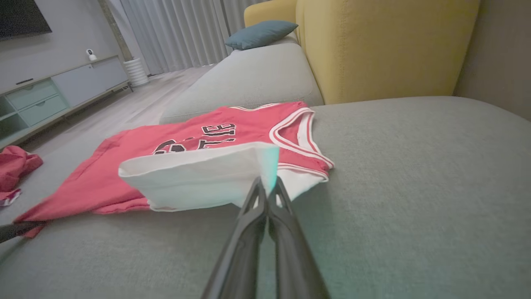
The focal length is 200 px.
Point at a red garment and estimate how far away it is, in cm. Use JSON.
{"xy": [93, 191], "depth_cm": 27.9}
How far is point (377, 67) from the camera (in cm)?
47.5
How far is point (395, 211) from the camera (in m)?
0.194
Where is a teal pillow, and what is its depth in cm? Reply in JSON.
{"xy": [255, 36], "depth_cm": 151.5}
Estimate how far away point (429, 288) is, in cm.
14.4
